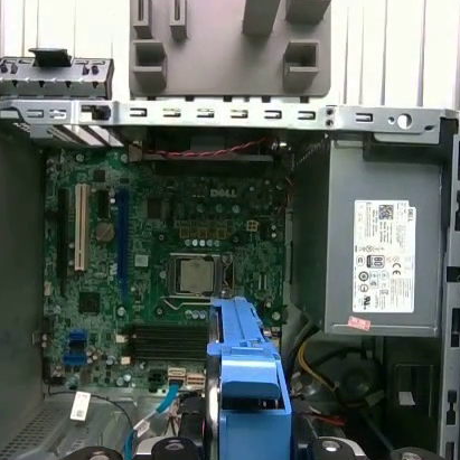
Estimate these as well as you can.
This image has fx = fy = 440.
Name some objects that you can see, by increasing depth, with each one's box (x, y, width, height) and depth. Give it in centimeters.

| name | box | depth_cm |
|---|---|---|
| black plastic bracket | [29, 48, 43, 20] | 33.0 |
| green motherboard | [43, 149, 248, 242] | 44.7 |

